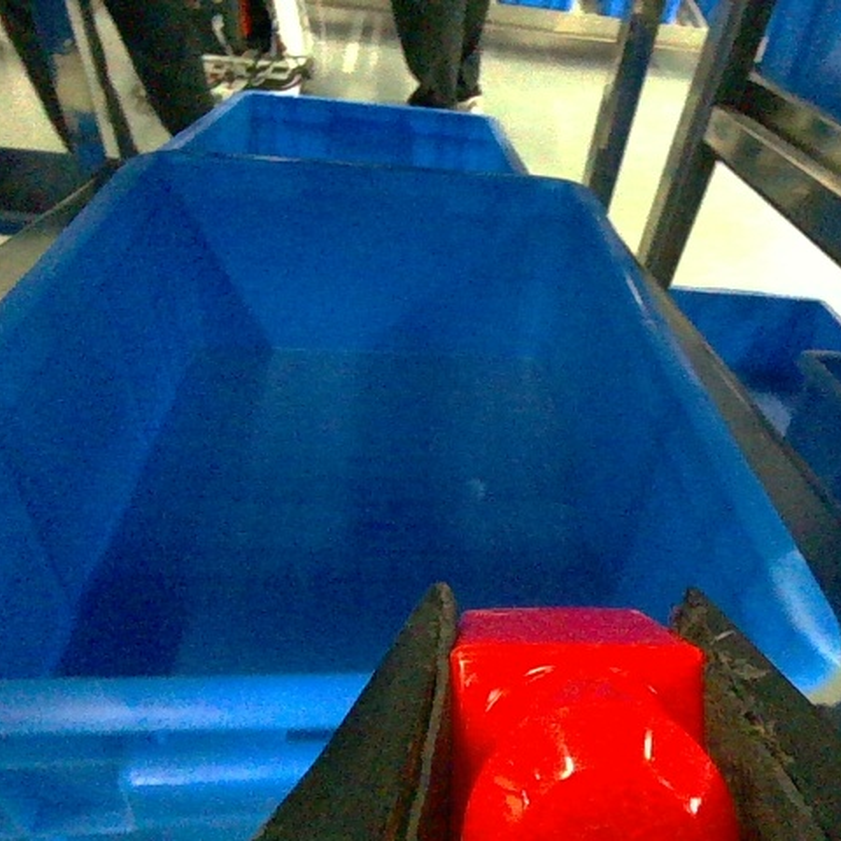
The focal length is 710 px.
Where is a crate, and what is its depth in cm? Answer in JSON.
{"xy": [251, 123], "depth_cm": 88.3}
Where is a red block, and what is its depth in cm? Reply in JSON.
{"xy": [579, 727], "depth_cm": 7.0}
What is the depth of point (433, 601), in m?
0.088
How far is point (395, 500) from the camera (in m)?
0.497
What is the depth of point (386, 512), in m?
0.487
